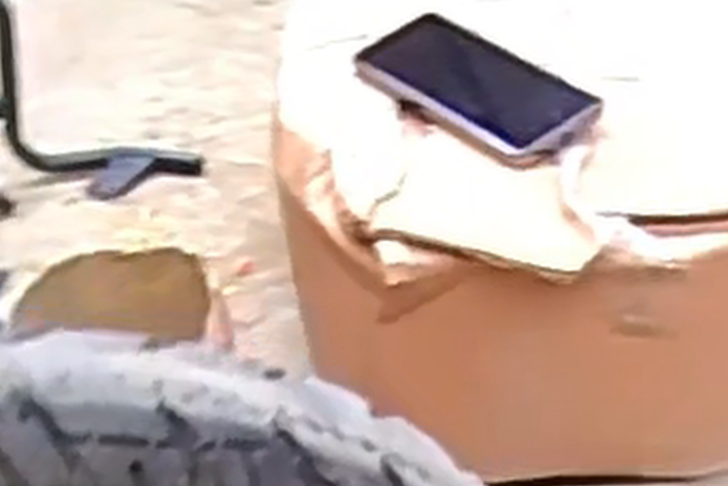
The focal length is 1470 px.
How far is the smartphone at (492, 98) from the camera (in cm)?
97.3
